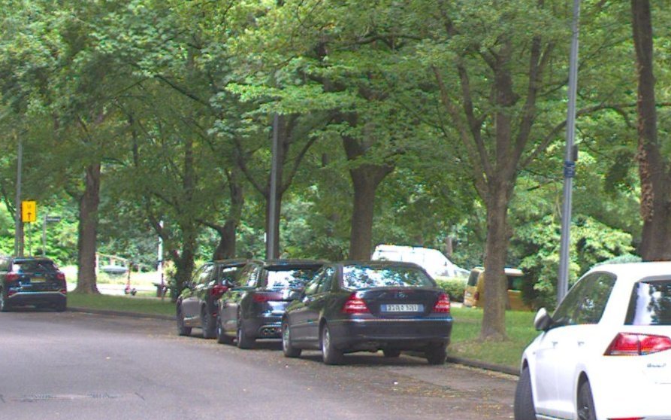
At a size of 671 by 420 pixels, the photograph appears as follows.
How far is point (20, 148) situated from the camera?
77.4 m

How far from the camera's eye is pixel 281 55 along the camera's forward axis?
4075cm

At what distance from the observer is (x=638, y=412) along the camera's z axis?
1754 cm

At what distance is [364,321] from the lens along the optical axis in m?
34.4

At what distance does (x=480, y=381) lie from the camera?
29910mm

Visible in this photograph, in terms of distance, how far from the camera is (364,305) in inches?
1354

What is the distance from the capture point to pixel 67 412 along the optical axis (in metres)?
24.8

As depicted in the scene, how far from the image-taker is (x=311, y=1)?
41027mm

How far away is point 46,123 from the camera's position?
249ft
